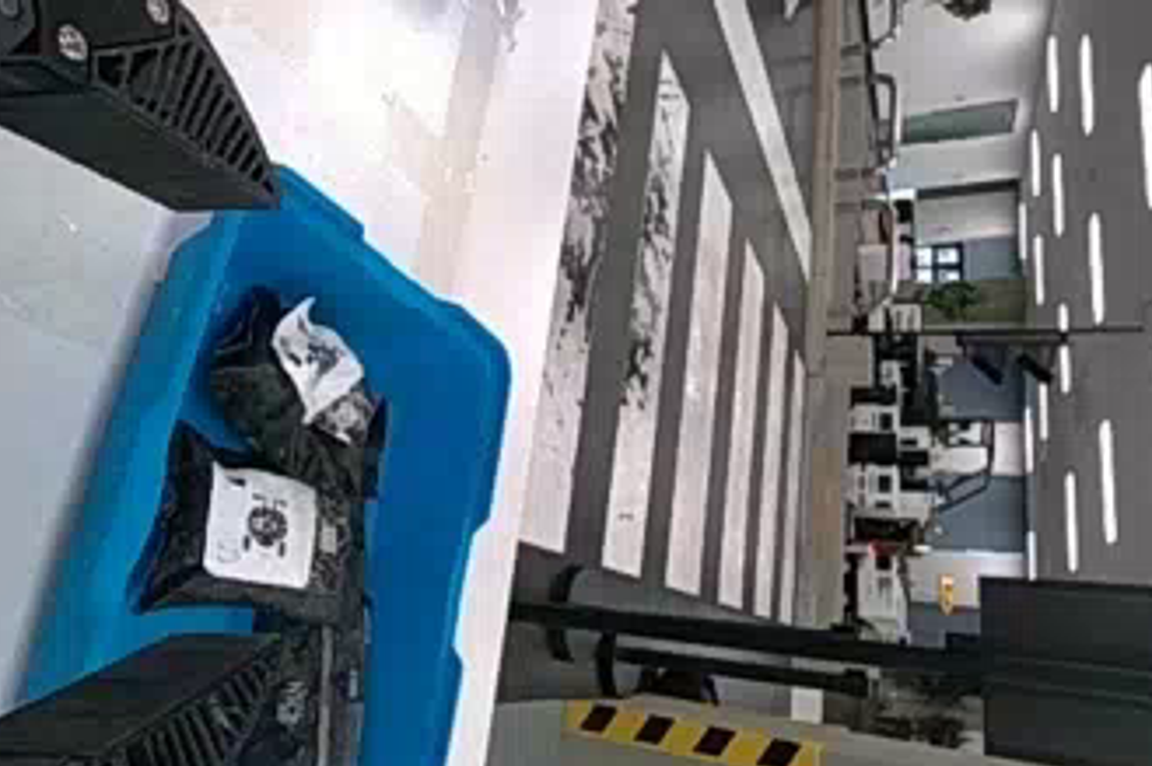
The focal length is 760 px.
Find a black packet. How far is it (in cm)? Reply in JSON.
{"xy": [330, 463], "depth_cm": 40.3}
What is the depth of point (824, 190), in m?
6.98
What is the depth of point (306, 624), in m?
0.41
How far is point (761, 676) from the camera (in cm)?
267.0
